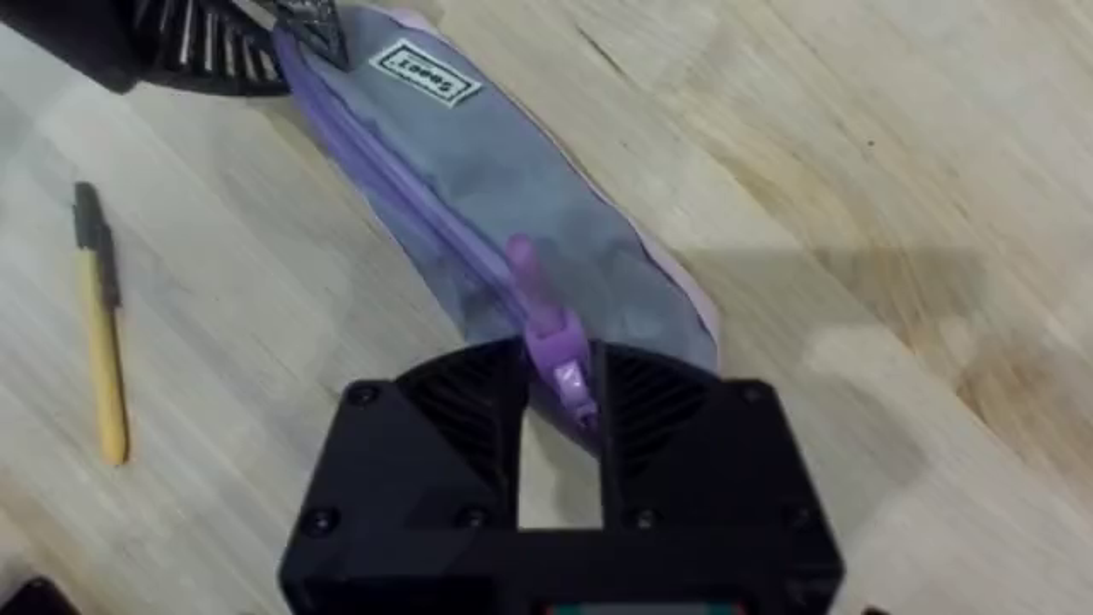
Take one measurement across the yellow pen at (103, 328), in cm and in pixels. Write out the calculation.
Physical span ≈ 14.8 cm
Edge pixels: (86, 184), (120, 464)
Apparent span = √((120 - 86)² + (464 - 184)²) = 282 px
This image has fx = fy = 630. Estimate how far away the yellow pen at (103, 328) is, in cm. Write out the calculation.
Depth = focal length × physical span / apparent span = 630 × 14.8 / 282 = 33.1 cm
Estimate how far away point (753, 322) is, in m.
0.284
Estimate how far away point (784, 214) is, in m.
0.279
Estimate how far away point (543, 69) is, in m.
0.289
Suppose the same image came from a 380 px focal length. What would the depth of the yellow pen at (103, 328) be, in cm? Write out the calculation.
Depth = focal length × physical span / apparent span = 380 × 14.8 / 282 = 19.9 cm
